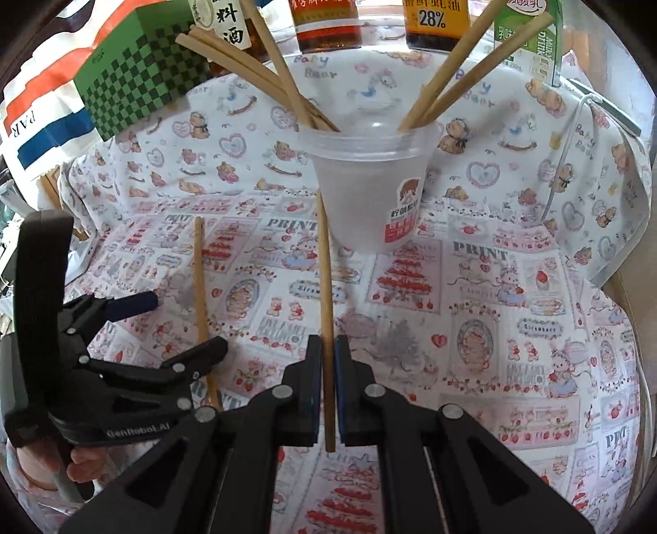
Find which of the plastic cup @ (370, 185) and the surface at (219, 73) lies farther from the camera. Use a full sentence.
As for the plastic cup @ (370, 185) and the surface at (219, 73), the farther away is the surface at (219, 73).
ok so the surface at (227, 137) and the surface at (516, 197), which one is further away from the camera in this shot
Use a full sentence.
Of the surface at (227, 137) and the surface at (516, 197), the camera is farther from the surface at (227, 137).
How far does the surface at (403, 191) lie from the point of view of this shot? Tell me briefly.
The surface at (403, 191) is at a depth of 150mm.
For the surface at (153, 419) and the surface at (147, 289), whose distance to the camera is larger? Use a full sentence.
From the camera's viewpoint, the farther of the surface at (153, 419) and the surface at (147, 289) is the surface at (147, 289).
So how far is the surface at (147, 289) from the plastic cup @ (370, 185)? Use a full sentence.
The straight-line distance between the surface at (147, 289) and the plastic cup @ (370, 185) is 235mm.
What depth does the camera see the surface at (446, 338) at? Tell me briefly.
The depth of the surface at (446, 338) is 148mm.
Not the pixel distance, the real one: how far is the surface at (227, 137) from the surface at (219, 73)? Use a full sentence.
The distance of the surface at (227, 137) from the surface at (219, 73) is about 80mm.
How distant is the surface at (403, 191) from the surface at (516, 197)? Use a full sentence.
The surface at (403, 191) lies at a distance from the surface at (516, 197) of about 159mm.
